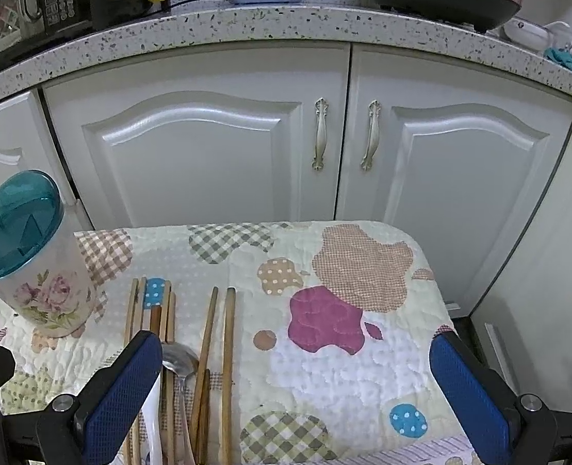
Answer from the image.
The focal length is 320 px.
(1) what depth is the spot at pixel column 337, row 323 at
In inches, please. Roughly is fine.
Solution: Close to 12 in.
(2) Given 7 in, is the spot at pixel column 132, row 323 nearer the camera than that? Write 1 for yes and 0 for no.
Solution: 0
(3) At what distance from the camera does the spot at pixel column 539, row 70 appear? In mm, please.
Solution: Roughly 311 mm from the viewpoint.
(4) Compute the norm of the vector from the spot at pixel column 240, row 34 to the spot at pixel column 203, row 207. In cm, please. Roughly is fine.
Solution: That's roughly 28 cm.
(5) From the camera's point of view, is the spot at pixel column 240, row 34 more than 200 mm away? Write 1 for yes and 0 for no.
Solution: 1
